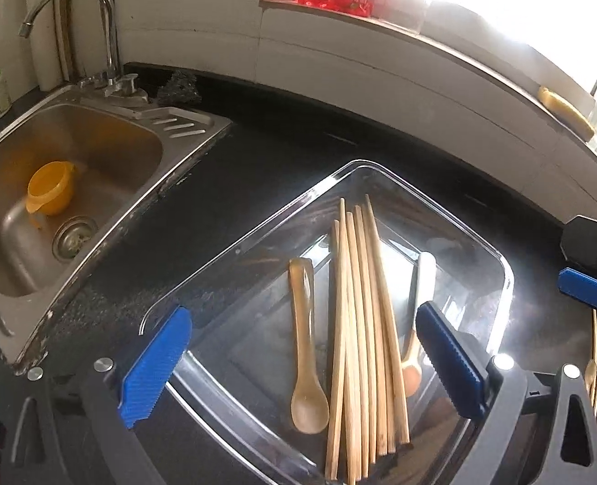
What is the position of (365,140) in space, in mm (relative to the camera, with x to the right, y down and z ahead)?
(95, -142, 367)

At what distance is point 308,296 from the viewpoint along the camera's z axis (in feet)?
0.719

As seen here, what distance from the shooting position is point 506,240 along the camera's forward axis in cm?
31.4

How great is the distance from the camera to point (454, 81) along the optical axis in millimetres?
267

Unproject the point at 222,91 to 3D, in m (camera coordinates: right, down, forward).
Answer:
(-0.121, -0.238, 0.387)

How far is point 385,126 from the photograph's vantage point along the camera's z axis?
1.151ft

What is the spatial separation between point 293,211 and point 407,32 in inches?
11.06

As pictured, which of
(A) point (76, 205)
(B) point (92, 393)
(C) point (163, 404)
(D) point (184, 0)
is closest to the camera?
(B) point (92, 393)

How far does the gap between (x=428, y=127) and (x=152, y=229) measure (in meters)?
0.357

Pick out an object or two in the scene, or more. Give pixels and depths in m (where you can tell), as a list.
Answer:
- white-handled spoon [420, 295]: 0.231 m
- wooden spoon [307, 341]: 0.196 m
- clear plastic tray [480, 244]
- orange cup [51, 192]

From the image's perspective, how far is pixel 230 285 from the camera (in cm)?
21.5

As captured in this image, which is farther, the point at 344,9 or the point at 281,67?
the point at 281,67

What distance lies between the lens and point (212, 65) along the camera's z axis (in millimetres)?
374

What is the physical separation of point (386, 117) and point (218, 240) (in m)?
0.274

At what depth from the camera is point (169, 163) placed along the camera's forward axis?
28.9 cm

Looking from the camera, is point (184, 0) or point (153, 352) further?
point (184, 0)

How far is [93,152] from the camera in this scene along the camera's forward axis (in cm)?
41.9

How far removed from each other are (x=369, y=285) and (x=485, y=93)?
0.932ft
